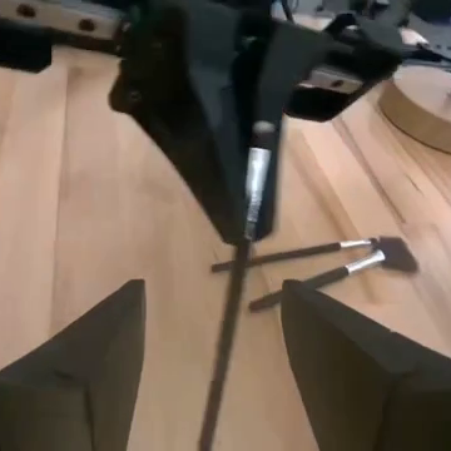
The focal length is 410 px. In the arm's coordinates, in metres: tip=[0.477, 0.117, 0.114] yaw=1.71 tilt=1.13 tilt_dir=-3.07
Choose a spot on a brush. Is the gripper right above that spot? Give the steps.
Brush: pixel (391, 254)
Where the gripper would land: (163, 439)
Gap right in the picture ≈ 0.171 m
Gap up in the picture ≈ 0.137 m
Picture right, in the arm's axes = (cos(yaw), sin(yaw)) = (cos(1.71), sin(1.71)) = (-0.139, 0.990)
Picture up, in the arm's axes = (-sin(yaw), cos(yaw)) = (-0.990, -0.139)
Move = gap right × picture right + gap up × picture up = 0.171 × (-0.139, 0.990) + 0.137 × (-0.990, -0.139) = (-0.159, 0.150) m
Goal = tip + move = (0.477, 0.117) + (-0.159, 0.150) = (0.318, 0.267) m
Length of the move = √((-0.159)² + 0.150²) = 0.219 m
Lined up (within 0.02 m)? 0.219 ≥ 0.02, so no
